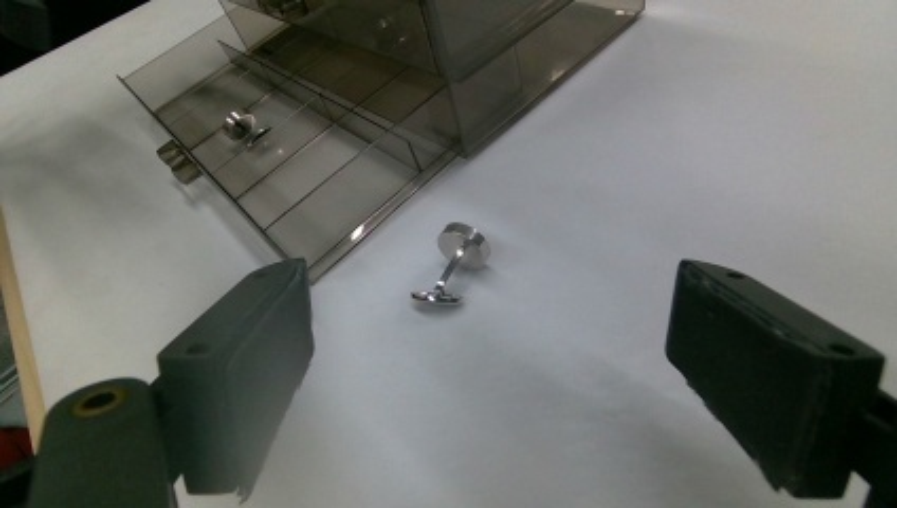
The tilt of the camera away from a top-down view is 41 degrees.
